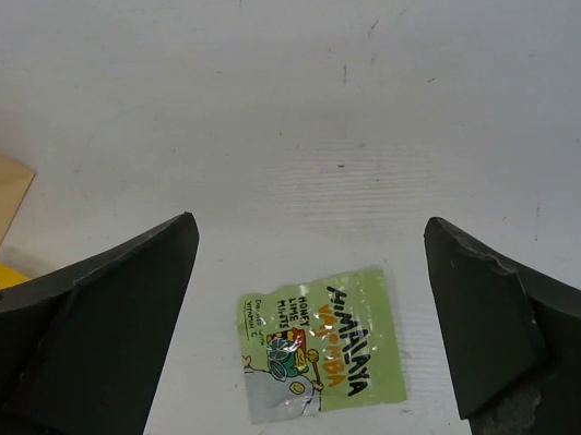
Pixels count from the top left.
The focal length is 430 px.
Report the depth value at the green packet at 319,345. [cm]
Roughly 29.1cm from the viewpoint.
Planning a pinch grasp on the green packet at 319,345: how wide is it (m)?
I'd estimate 0.107m.
